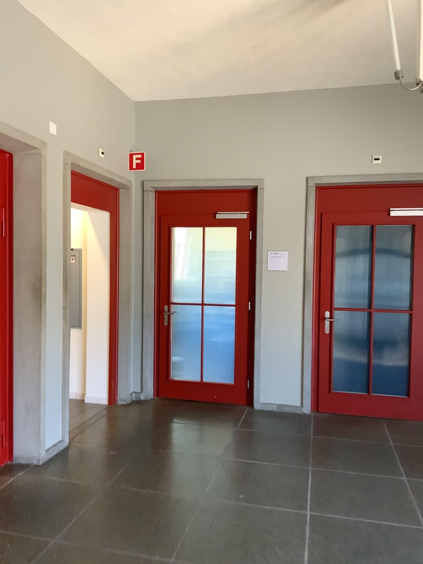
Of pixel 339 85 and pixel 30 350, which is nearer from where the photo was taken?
pixel 30 350

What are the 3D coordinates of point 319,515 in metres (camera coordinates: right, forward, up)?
(0.68, 2.92, -1.50)

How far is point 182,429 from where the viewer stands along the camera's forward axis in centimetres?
436

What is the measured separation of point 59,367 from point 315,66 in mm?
3412

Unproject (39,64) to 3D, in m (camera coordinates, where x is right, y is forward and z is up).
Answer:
(-1.28, 3.49, 1.58)

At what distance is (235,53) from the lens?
3.90 metres

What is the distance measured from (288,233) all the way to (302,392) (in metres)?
1.68

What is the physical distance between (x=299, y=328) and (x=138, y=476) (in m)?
2.32

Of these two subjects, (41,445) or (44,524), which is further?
(41,445)

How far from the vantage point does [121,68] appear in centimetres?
430

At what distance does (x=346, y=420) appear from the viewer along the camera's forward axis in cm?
469

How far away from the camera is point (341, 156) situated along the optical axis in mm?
4855

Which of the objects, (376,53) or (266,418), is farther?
(266,418)

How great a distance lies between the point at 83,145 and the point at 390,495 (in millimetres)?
3690

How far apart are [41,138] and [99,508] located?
8.62ft

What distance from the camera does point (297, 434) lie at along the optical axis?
14.1ft

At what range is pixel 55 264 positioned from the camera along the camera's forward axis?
3.78 m

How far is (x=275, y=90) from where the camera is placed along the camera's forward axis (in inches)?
192

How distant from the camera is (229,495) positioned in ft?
10.3

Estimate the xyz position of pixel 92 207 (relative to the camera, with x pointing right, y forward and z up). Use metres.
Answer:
(-1.16, 4.60, 0.68)

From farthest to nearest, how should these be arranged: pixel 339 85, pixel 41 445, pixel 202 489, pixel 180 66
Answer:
pixel 339 85 → pixel 180 66 → pixel 41 445 → pixel 202 489

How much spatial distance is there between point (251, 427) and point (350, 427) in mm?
959

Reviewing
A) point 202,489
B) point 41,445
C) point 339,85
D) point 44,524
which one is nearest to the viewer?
point 44,524
